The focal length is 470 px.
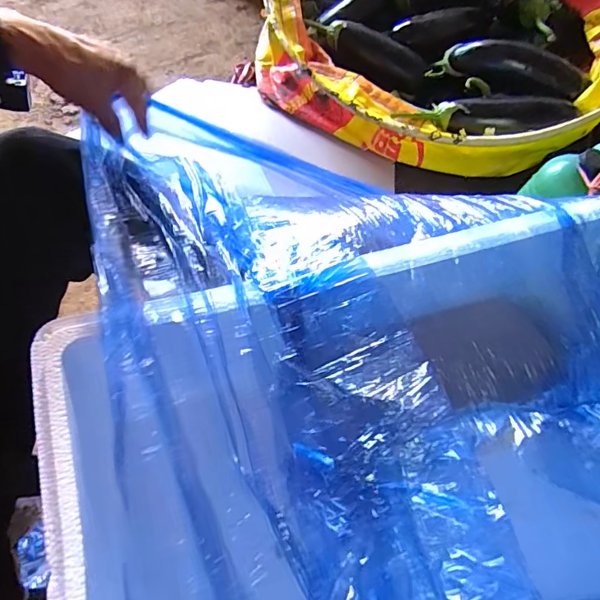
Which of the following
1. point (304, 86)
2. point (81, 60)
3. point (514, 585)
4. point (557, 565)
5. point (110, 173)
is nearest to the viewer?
point (514, 585)

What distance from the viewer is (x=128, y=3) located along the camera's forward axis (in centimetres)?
94.7

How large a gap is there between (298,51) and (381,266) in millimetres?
506

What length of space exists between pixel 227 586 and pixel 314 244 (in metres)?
0.242

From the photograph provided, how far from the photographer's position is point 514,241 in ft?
1.350

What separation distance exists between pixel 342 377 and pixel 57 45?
13.13 inches

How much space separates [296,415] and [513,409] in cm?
16.4

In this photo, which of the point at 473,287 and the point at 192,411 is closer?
the point at 192,411

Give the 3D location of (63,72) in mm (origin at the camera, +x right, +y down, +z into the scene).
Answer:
(-192, -184, 347)

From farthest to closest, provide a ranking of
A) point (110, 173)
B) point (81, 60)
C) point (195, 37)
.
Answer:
point (195, 37)
point (110, 173)
point (81, 60)

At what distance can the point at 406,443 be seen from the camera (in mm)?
337

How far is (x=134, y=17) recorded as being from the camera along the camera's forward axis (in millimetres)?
937

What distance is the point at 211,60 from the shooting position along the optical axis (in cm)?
91.1

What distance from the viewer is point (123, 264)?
1.102ft

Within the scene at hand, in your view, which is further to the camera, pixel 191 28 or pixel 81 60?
pixel 191 28

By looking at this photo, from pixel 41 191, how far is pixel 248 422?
25.9 centimetres

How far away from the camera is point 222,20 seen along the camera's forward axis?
3.115ft

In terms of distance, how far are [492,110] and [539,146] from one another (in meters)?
0.086

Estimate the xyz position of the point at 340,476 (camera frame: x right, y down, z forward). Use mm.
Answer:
(26, 118, 336)

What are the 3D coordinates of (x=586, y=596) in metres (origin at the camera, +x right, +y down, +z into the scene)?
(0.268, 0.277, 0.504)

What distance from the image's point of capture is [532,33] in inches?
32.50

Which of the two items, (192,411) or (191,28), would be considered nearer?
(192,411)

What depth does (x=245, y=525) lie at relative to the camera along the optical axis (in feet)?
1.034
